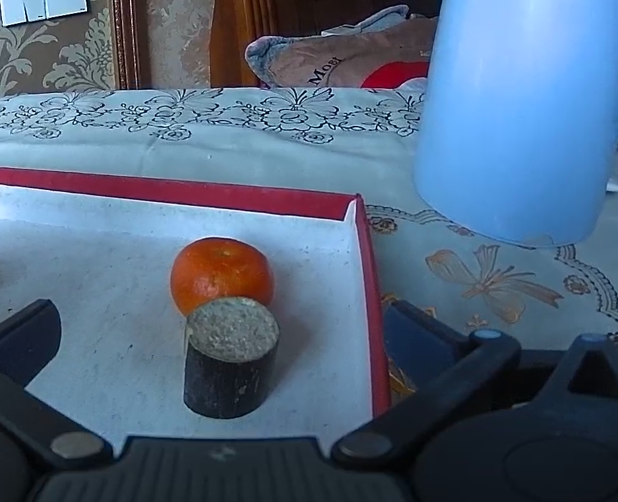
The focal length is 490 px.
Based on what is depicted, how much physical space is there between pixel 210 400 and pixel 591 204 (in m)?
0.266

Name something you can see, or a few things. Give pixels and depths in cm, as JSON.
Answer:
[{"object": "patterned tablecloth", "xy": [566, 295], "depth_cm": 24.6}, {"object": "light blue kettle", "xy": [533, 64], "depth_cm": 24.4}]

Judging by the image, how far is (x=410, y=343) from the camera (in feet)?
0.386

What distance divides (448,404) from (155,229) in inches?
8.60

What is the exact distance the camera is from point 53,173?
0.255 metres

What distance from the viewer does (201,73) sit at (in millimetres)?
1122

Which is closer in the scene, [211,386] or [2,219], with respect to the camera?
[211,386]

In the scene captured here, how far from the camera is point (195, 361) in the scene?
158mm

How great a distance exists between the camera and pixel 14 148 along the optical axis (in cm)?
35.0

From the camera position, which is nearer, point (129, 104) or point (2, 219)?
point (2, 219)

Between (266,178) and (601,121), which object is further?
(266,178)

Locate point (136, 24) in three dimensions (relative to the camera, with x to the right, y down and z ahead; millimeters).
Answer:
(-343, -460, 880)

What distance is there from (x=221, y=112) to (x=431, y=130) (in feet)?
0.724

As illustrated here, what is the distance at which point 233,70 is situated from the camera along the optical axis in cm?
107.7

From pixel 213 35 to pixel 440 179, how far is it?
0.936 meters

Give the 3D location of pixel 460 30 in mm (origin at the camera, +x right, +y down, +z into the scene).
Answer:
(97, -129, 268)

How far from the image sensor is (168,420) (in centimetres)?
16.9

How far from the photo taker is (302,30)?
1.138m
